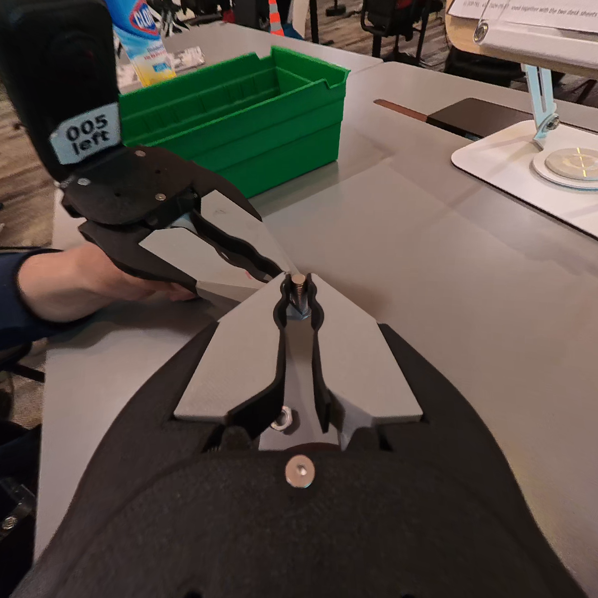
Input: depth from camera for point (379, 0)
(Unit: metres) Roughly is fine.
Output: 2.01 metres.
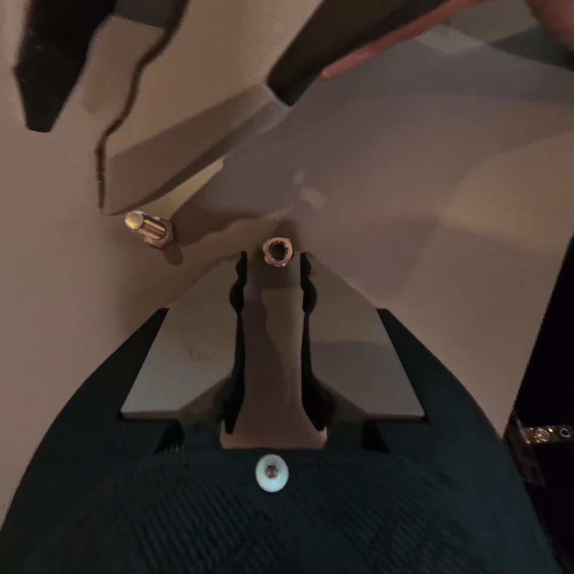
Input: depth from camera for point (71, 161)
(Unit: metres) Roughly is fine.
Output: 0.15 metres.
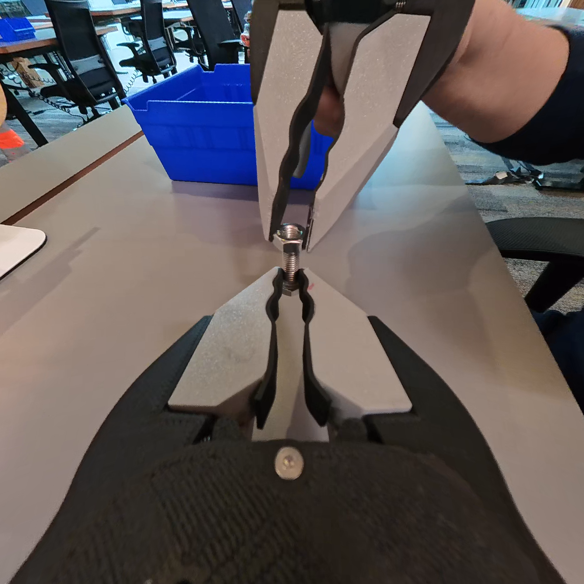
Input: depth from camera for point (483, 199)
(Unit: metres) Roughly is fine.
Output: 1.64 metres.
